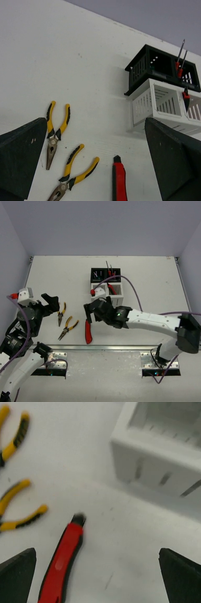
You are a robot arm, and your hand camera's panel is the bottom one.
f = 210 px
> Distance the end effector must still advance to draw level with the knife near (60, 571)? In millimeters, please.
56 millimeters
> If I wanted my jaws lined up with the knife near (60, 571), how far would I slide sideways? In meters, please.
0.050 meters left
